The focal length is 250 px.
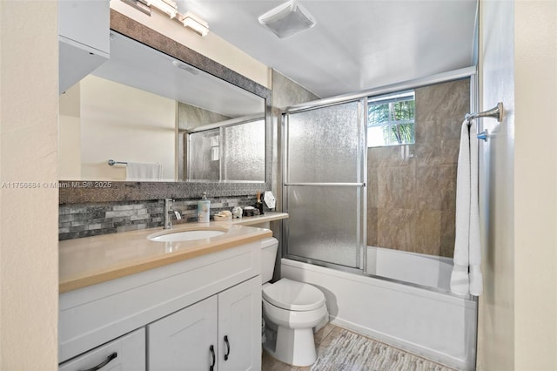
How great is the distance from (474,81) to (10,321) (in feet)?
7.80

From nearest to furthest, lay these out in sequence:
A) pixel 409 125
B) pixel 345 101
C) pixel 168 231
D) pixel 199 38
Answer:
pixel 168 231, pixel 199 38, pixel 345 101, pixel 409 125

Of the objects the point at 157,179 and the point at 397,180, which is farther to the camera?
the point at 397,180

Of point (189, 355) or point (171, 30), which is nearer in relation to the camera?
point (189, 355)

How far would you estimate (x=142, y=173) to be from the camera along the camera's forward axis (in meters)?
1.46

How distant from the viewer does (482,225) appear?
133 cm

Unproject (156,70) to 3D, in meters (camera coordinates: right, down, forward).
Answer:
(-0.76, -0.71, 1.54)

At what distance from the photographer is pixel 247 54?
2.18 m

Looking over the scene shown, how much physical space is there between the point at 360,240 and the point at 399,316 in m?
0.60

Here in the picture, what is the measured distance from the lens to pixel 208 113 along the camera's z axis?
1.83 meters

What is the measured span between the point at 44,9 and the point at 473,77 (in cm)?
221

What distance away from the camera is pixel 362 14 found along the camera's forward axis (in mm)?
1699

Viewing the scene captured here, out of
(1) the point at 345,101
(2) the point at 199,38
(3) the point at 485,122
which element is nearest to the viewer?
(3) the point at 485,122

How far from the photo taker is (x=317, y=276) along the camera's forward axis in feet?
7.19

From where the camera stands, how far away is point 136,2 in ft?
4.69

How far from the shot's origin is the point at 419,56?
223cm

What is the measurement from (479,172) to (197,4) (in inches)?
80.4

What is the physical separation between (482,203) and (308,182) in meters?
1.32

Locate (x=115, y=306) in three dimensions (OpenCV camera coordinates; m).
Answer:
(-0.52, 0.39, 0.79)

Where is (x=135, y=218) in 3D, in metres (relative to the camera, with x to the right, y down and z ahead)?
(-0.82, 0.19, 1.42)

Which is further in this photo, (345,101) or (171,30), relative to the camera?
(345,101)

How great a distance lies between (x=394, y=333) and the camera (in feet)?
5.96

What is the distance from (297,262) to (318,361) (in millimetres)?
814
